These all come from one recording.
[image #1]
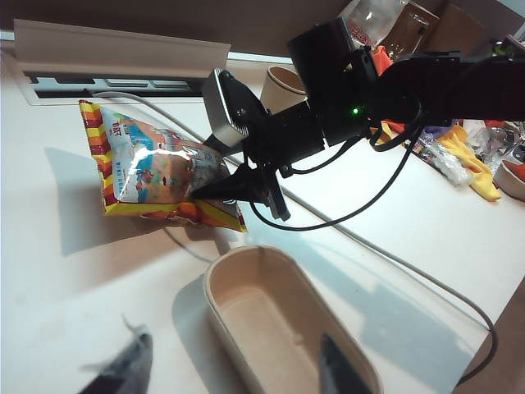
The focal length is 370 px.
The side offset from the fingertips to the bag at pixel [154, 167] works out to 9.5 cm left.
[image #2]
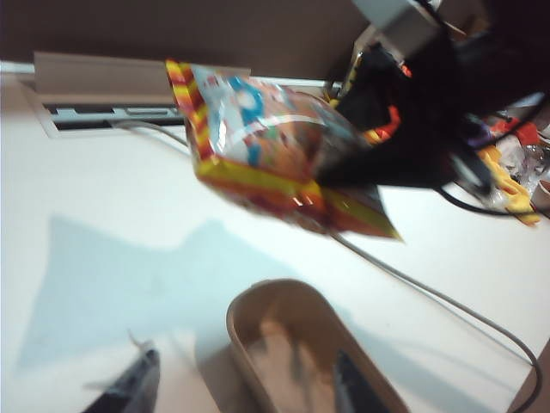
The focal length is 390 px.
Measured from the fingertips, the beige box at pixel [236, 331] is 26.4 cm away.
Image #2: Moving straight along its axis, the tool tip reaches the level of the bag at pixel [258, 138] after 14.4 cm.
